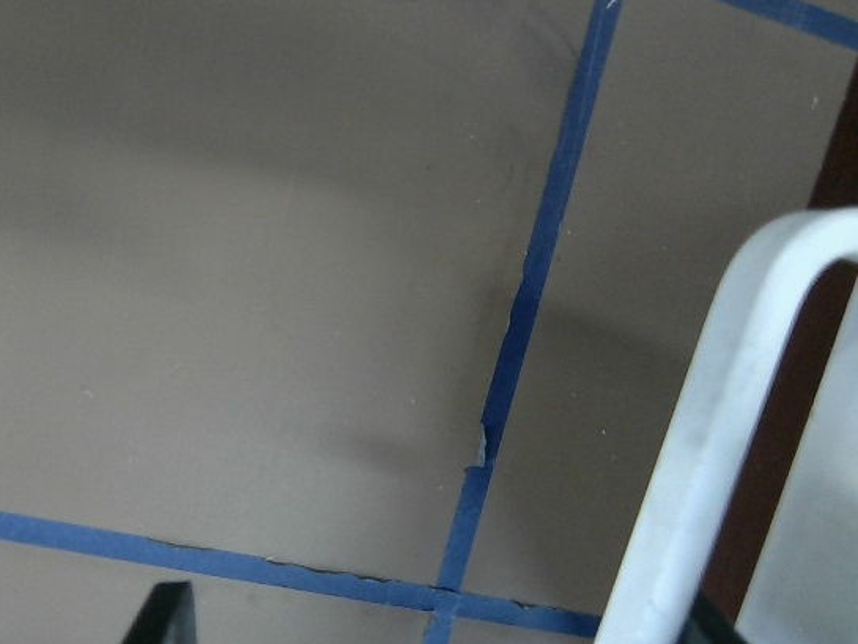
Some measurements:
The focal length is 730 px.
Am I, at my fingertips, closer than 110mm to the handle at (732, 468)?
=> Yes
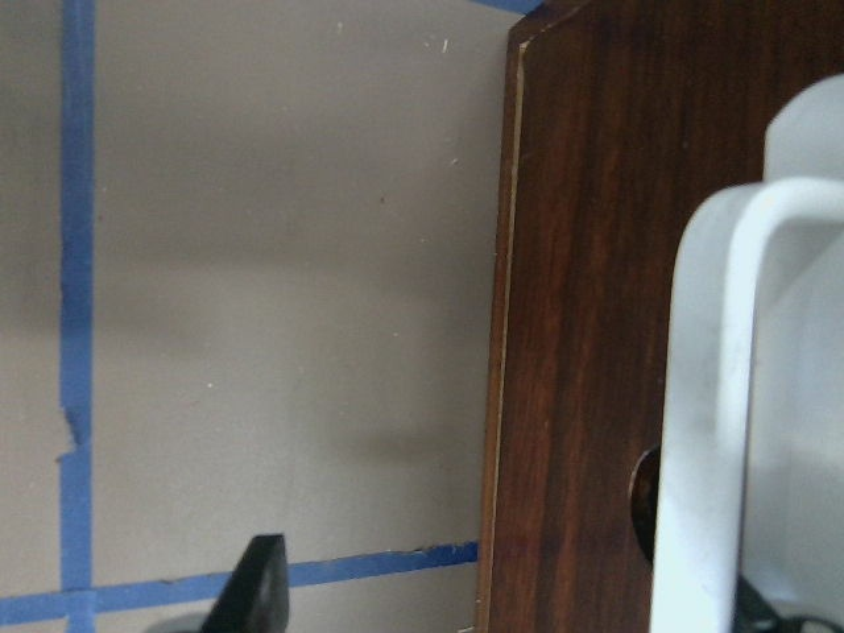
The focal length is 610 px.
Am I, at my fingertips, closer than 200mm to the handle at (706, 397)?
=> Yes
